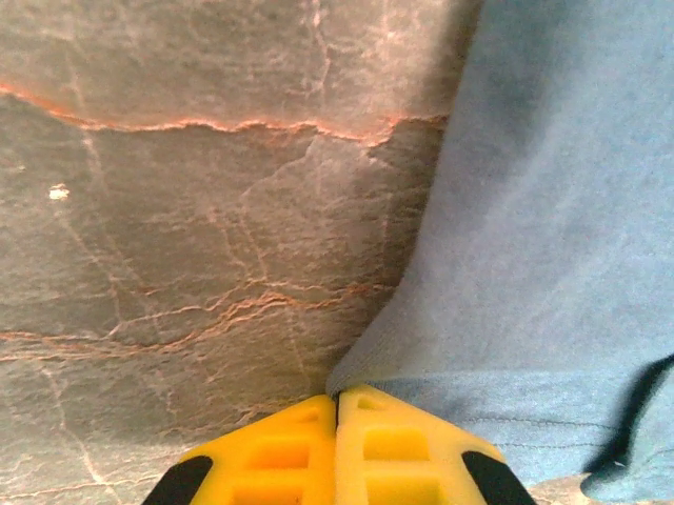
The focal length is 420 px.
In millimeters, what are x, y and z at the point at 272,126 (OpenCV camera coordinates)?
(-9, -19, 62)

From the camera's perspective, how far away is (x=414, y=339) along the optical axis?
87mm

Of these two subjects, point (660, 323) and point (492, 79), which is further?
point (660, 323)

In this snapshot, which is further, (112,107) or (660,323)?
(660,323)

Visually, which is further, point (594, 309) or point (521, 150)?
point (594, 309)

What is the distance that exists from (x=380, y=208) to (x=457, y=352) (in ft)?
0.133

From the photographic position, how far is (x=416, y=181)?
72 mm

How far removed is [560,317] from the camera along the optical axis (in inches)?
3.79

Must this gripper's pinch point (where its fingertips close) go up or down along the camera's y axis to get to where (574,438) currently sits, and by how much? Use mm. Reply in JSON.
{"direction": "down", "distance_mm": 25}

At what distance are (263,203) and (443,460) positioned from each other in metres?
0.049

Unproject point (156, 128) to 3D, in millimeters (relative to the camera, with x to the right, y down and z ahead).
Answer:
(-25, -18, 59)

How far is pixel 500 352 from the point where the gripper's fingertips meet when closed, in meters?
0.040

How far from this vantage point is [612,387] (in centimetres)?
12.1

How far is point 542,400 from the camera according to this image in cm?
11.6

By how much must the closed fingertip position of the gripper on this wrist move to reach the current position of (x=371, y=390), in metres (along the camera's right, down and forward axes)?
(0.007, -0.005, -0.005)

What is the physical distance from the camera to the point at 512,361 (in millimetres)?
99

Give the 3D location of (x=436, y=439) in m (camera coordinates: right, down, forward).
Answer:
(0.017, 0.031, 0.068)

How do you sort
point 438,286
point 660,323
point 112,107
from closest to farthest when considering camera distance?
point 112,107, point 438,286, point 660,323

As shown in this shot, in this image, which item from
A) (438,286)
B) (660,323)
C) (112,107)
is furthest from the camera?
(660,323)

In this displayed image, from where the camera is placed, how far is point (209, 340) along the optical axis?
0.079 m

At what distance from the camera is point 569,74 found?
64mm

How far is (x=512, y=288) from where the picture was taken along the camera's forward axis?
0.286 ft

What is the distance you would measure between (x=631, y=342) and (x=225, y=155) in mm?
112

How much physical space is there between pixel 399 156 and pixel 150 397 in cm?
6.7

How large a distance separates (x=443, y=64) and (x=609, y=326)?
8.1cm

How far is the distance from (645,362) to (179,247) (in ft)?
0.419

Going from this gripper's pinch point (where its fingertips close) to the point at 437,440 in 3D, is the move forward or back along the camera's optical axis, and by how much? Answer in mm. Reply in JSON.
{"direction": "back", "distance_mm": 26}
